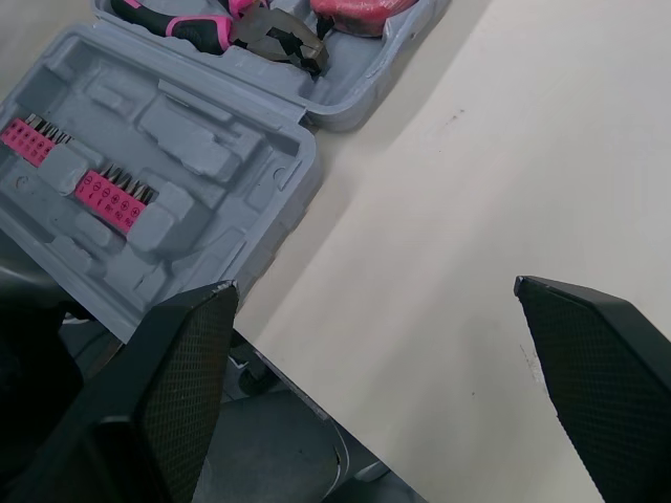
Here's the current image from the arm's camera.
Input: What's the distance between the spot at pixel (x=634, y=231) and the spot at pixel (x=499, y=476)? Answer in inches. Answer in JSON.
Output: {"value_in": 4.1}
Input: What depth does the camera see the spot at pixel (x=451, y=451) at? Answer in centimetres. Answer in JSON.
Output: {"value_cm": 14.7}
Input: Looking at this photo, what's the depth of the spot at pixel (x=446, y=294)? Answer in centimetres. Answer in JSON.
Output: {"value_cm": 16.4}
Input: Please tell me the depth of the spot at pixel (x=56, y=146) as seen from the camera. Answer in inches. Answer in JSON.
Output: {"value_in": 8.6}
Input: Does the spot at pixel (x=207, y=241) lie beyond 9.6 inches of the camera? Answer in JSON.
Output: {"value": false}
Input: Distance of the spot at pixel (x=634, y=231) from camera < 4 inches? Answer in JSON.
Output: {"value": false}
